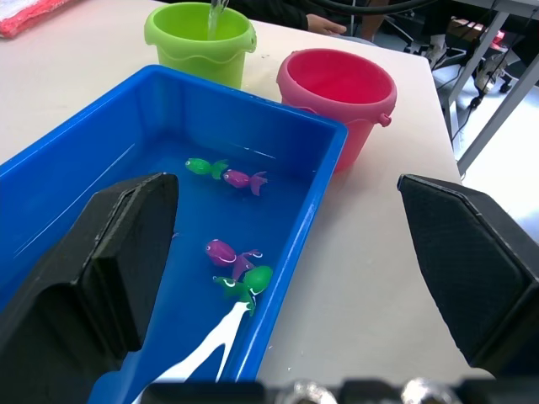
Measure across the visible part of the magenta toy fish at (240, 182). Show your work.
Real size ≈ 3.5 cm
Opposite edges: (225, 181), (264, 184)
Size in pixels = √((264 − 225)² + (184 − 181)²) = 39 px
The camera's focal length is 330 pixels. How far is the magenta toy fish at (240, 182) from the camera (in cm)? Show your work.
Depth = focal length × real size ÷ size in pixels = 330 × 3.5 ÷ 39 = 29.6 cm
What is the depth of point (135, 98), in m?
0.300
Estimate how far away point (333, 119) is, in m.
0.296
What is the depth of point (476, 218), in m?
0.067
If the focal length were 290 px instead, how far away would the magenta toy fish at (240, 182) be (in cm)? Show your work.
Depth = focal length × real size ÷ size in pixels = 290 × 3.5 ÷ 39 = 26.0 cm
